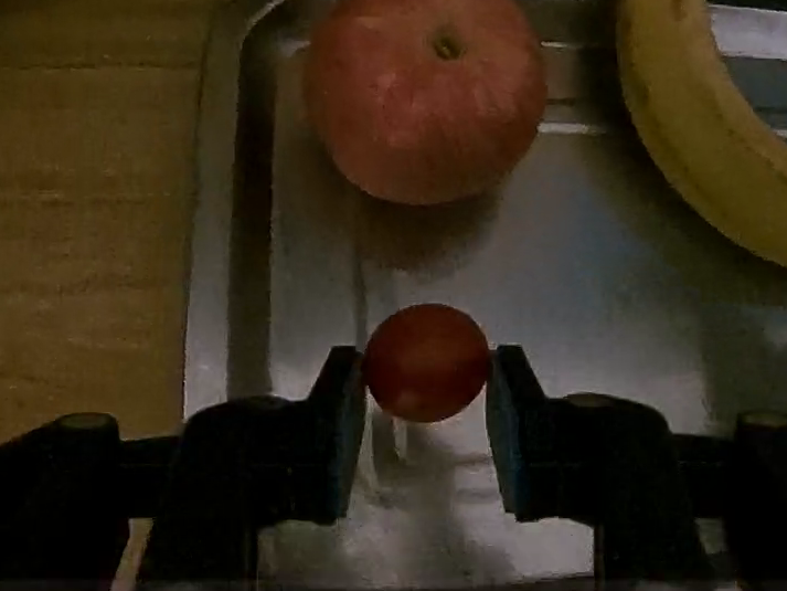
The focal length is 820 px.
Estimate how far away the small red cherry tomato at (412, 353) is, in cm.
15.8
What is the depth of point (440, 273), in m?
0.229
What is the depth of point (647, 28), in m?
0.238
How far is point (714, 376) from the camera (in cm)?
22.1
